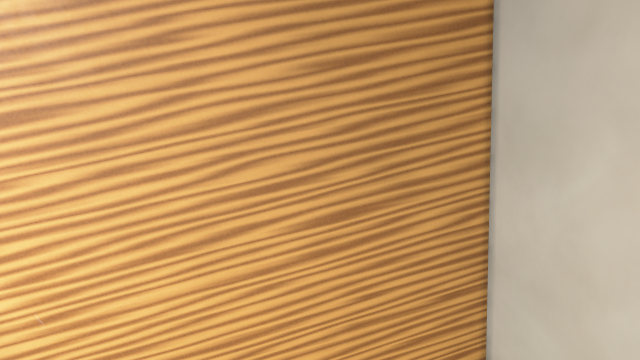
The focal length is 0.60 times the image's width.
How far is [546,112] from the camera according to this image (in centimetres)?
113.8

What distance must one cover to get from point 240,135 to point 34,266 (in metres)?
0.737

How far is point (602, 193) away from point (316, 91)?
82.6 cm

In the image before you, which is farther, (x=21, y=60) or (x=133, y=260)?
(x=133, y=260)

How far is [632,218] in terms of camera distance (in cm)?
94.2

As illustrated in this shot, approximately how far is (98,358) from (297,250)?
2.502 feet

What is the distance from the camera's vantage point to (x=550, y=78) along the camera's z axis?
1.099 m

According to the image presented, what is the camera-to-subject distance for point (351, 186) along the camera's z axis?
4.422ft

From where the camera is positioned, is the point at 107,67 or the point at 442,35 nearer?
the point at 107,67

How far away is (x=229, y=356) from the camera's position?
1.449m

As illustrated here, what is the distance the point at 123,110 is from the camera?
111.2 centimetres

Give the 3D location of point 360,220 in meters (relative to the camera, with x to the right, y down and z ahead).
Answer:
(0.144, 0.144, 1.397)

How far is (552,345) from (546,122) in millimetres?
749

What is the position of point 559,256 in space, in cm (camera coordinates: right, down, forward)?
(73.2, 23.4, 120.1)

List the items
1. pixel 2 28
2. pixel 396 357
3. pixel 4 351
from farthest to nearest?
pixel 396 357 > pixel 4 351 > pixel 2 28

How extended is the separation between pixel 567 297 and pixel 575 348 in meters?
0.163

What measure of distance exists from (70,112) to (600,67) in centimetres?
137.2

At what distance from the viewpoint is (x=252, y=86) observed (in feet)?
3.843

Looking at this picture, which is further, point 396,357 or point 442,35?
point 396,357

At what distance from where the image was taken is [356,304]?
1.508 metres

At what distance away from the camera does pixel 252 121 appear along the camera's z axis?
1.203 meters

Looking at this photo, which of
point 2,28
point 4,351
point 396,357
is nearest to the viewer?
point 2,28

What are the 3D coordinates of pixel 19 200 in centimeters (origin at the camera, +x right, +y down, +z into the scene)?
(-85.9, 5.9, 112.2)
